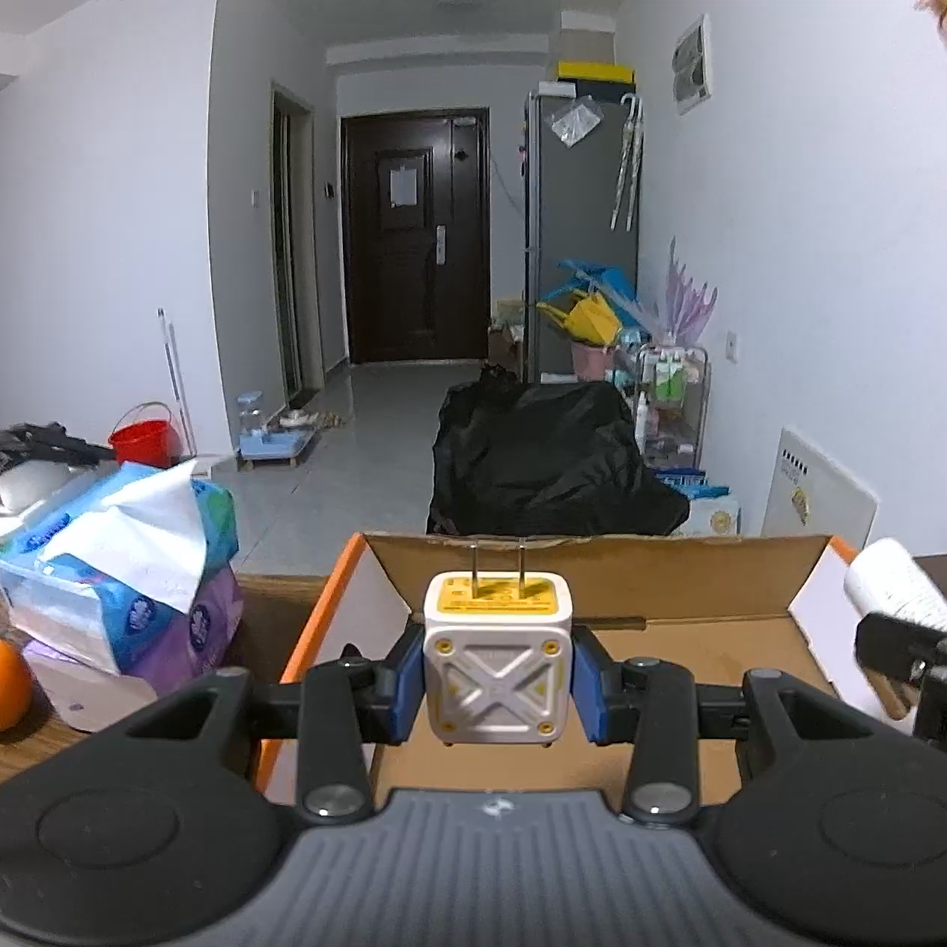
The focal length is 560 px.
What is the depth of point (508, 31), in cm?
304.0
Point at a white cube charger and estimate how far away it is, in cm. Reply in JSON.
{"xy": [496, 643], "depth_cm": 13.3}
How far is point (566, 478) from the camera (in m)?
1.383
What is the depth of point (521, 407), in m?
1.375
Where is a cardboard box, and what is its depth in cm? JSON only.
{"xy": [721, 606], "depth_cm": 37.1}
